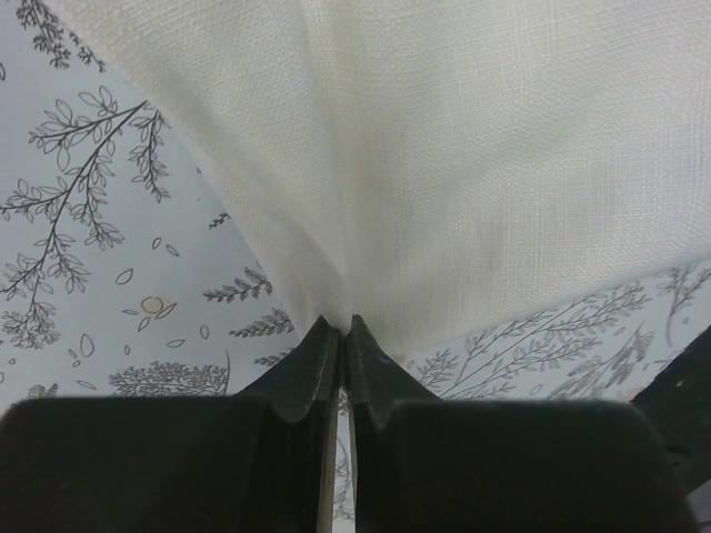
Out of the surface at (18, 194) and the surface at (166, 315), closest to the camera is the surface at (18, 194).
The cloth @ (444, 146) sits 124 mm from the camera.
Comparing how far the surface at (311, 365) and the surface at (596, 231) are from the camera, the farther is the surface at (596, 231).
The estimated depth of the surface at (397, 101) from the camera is 120 mm.
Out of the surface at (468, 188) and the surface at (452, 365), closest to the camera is the surface at (468, 188).
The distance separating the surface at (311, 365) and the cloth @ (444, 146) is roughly 73 mm.
